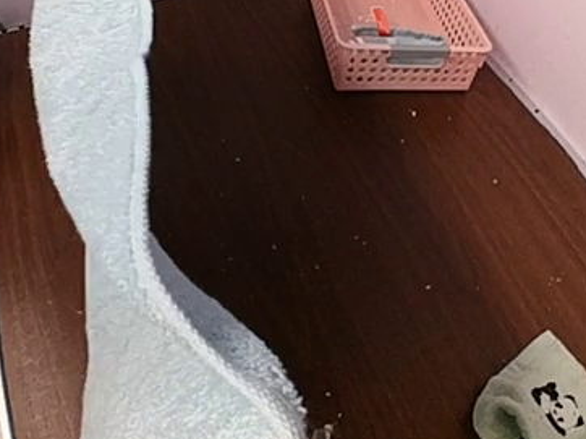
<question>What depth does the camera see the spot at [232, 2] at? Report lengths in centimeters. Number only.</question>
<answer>80.1</answer>
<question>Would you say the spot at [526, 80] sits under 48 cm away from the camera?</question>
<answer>no</answer>
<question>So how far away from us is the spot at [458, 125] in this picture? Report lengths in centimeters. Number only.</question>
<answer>67.5</answer>
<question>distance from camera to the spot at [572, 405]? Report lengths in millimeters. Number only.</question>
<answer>447</answer>
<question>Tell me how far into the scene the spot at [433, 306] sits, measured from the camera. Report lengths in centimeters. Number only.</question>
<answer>52.2</answer>
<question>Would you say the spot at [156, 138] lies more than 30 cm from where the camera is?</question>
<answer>yes</answer>
